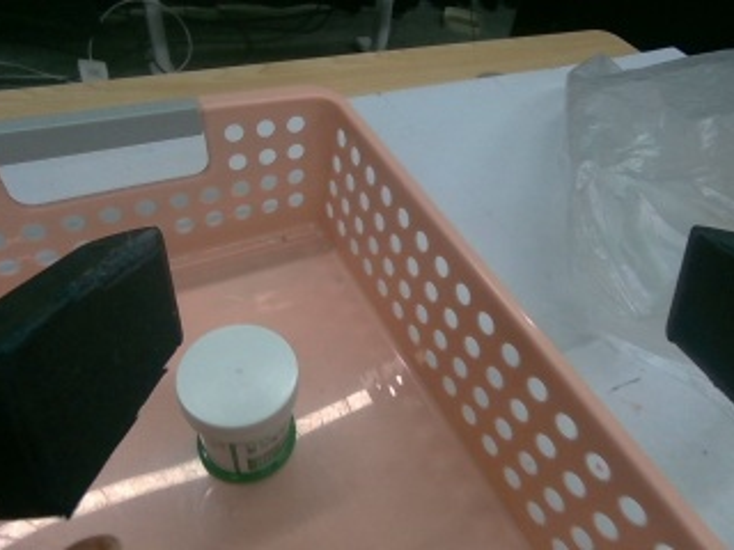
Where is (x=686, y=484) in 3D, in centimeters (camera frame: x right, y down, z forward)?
(15.0, 9.8, 22.2)

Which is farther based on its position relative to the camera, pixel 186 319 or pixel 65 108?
pixel 65 108

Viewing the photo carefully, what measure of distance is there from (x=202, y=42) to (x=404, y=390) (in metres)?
1.76

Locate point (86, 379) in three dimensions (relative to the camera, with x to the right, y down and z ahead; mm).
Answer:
(-35, 13, 64)

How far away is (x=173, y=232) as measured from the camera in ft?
0.83

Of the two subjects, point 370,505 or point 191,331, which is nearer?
point 370,505

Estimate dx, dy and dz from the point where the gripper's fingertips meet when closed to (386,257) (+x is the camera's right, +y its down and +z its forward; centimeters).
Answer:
(-0.2, -0.4, 12.8)

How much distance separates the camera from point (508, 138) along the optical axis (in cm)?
38.5

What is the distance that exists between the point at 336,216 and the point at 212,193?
0.06 m

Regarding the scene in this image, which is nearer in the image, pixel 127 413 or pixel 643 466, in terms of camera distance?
pixel 127 413

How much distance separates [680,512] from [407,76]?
40.7cm

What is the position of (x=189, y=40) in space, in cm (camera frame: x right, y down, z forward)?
(-57.7, -76.7, 165.8)

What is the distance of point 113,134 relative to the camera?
0.21 meters

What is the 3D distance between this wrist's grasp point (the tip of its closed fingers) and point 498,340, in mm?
85

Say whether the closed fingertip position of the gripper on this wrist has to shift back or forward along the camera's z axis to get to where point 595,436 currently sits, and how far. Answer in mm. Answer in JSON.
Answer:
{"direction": "forward", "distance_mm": 42}

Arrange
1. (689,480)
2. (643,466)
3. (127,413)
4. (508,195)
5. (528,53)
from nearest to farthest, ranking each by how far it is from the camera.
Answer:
1. (127,413)
2. (643,466)
3. (689,480)
4. (508,195)
5. (528,53)

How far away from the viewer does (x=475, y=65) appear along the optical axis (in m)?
0.48

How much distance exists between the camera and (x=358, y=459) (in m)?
0.21

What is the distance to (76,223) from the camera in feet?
0.75

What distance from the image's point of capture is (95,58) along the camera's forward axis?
1.45 meters

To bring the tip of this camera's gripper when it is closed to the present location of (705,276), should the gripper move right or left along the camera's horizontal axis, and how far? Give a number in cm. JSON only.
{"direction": "right", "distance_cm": 4.0}

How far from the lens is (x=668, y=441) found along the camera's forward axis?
23.5 centimetres

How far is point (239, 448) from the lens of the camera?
0.17 metres

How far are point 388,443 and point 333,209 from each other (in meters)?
0.12

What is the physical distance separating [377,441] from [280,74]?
13.16 inches

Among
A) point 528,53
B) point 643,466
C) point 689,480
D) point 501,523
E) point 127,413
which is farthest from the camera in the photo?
point 528,53

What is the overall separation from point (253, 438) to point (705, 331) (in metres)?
0.14
